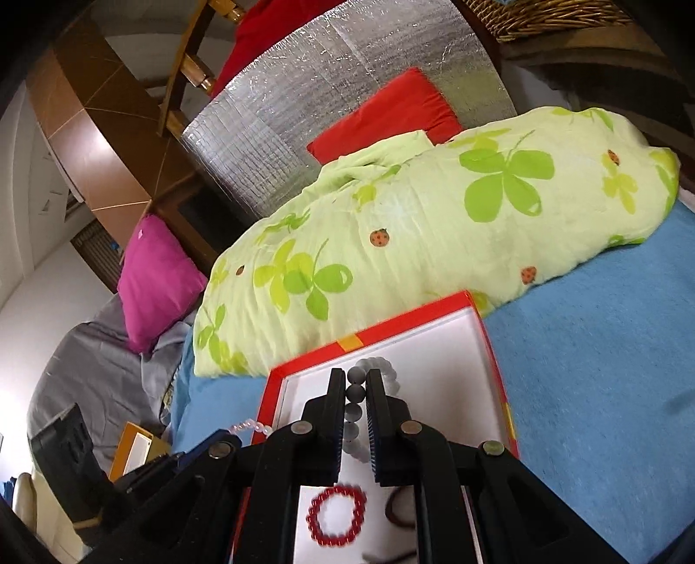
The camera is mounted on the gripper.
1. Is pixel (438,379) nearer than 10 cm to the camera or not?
no
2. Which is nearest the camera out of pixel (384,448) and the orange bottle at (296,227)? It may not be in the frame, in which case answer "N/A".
N/A
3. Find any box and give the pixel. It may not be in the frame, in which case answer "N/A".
(391,323)
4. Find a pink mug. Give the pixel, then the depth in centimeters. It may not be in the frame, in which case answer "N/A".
N/A
